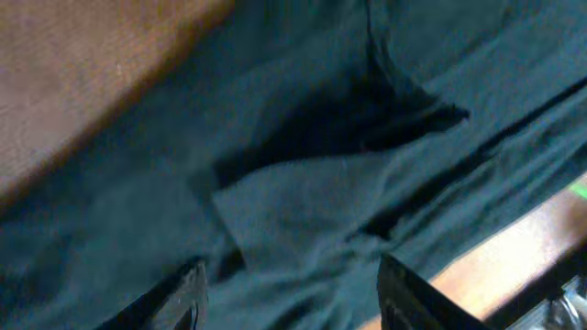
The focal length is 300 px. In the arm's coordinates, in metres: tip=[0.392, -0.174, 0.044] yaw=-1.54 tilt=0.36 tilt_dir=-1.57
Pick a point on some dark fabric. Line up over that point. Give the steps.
Dark fabric: at (193, 184)
Going straight down, the gripper lands at: (255, 194)
Error right in the picture ≈ -0.026 m
Error up in the picture ≈ 0.009 m
Picture right, in the arm's axes = (cos(yaw), sin(yaw)) = (cos(-1.54), sin(-1.54)) = (0.031, -1.000)
Picture up, in the arm's axes = (-sin(yaw), cos(yaw)) = (1.000, 0.031)
Move = error right × picture right + error up × picture up = -0.026 × (0.031, -1.000) + 0.009 × (1.000, 0.031) = (0.008, 0.026) m
Goal = tip + move = (0.392, -0.174) + (0.008, 0.026) = (0.400, -0.148) m
Distance to move = √(0.008² + 0.026²) = 0.027 m
Lined up already (within 0.02 m)? 0.027 ≥ 0.02, so no
